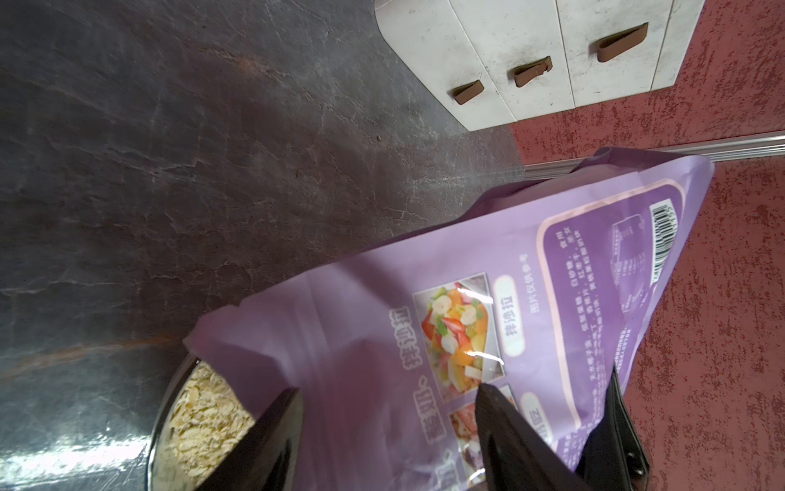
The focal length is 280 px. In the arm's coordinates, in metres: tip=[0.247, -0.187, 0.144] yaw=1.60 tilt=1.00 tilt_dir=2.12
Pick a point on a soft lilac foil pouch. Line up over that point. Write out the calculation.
Soft lilac foil pouch: at (513, 297)
Going straight down, the gripper lands at: (221, 323)
Error right in the image ≈ 0.061 m
Error up in the image ≈ 0.025 m
Image right, in the arm's axes = (cos(yaw), sin(yaw)) = (cos(1.60), sin(1.60)) = (-0.029, 1.000)
Image up, in the arm's axes = (-sin(yaw), cos(yaw)) = (-1.000, -0.029)
Move = error right × image right + error up × image up = 0.061 × (-0.029, 1.000) + 0.025 × (-1.000, -0.029) = (-0.027, 0.060) m
Goal = tip + move = (0.247, -0.187) + (-0.027, 0.060) = (0.220, -0.127) m
Distance to move = √((-0.027)² + 0.060²) = 0.066 m
Lined up already (within 0.02 m)? 0.066 ≥ 0.02, so no
